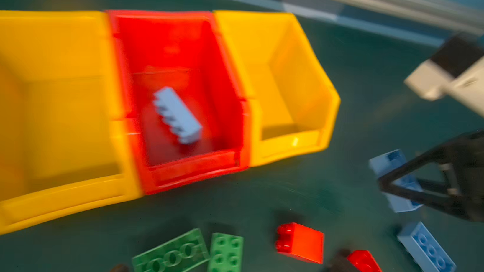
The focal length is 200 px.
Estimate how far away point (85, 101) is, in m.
0.246
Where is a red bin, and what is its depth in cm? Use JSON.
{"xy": [169, 46], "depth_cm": 25.1}
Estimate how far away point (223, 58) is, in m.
0.223
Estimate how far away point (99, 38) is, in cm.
19.6
